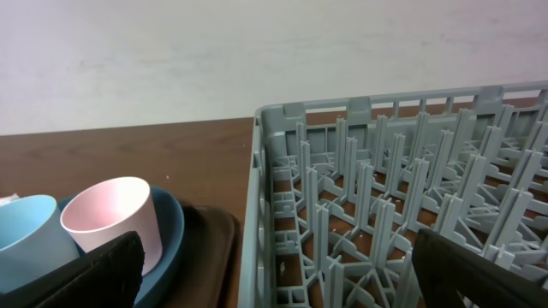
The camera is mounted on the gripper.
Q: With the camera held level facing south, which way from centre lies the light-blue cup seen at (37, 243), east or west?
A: east
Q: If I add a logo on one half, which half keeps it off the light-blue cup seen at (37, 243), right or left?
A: right
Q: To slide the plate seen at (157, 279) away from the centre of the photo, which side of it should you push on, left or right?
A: right
